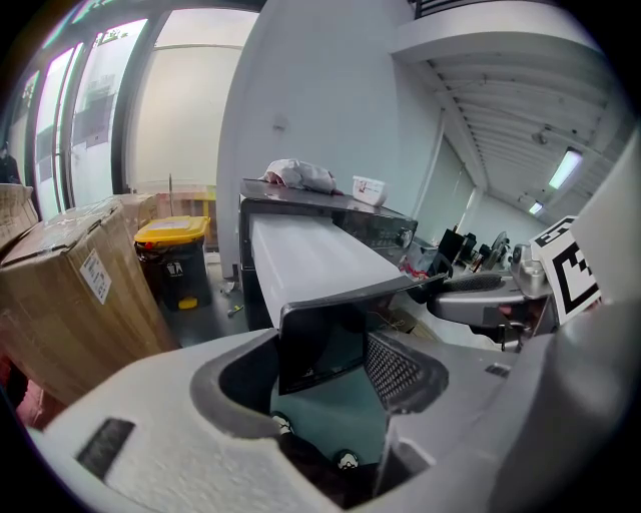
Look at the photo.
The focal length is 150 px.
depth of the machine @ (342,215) 31.5 cm
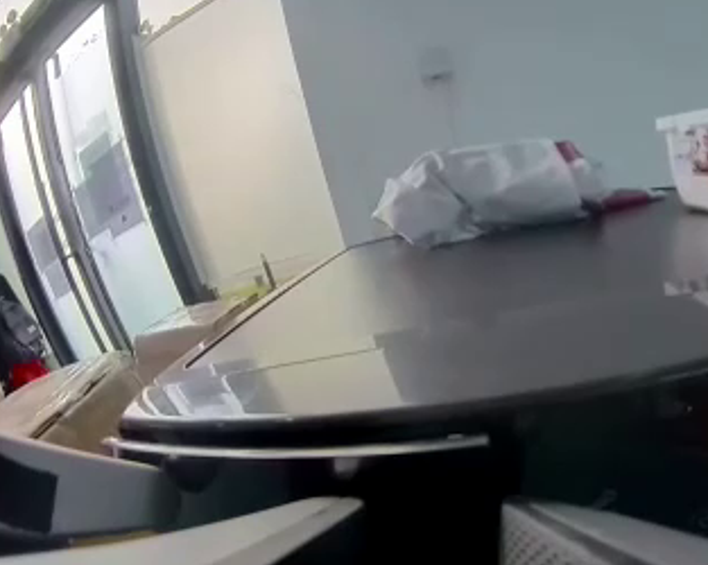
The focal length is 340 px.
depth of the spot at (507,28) 74.8 cm
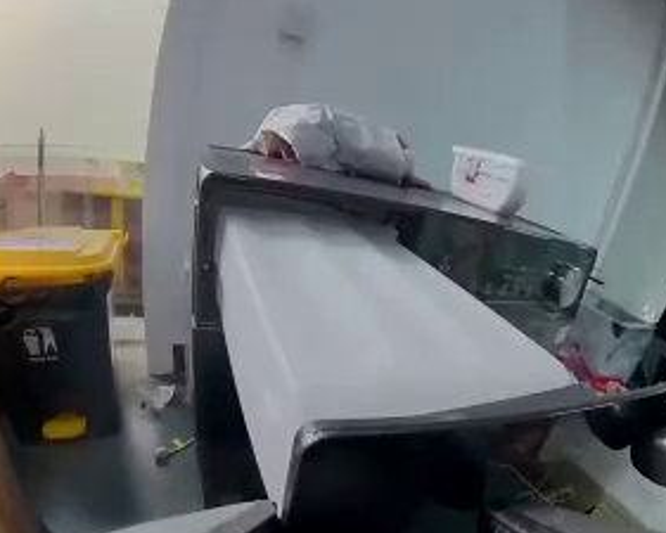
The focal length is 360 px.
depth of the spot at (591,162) 163.5 cm
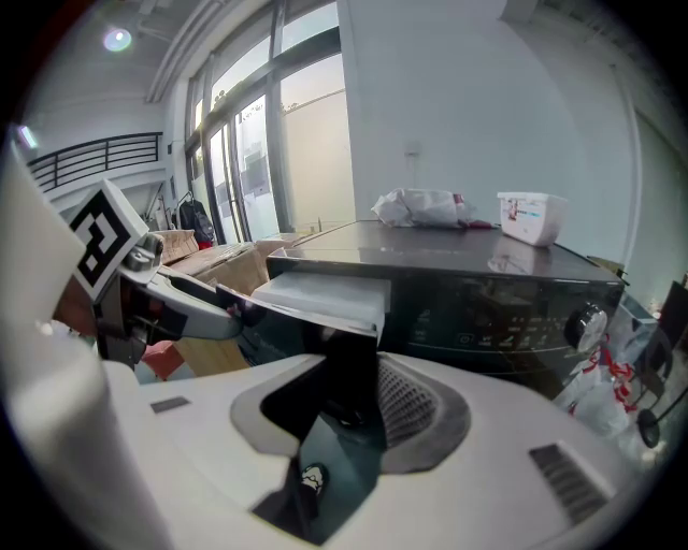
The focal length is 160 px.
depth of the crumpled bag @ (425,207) 36.5 cm
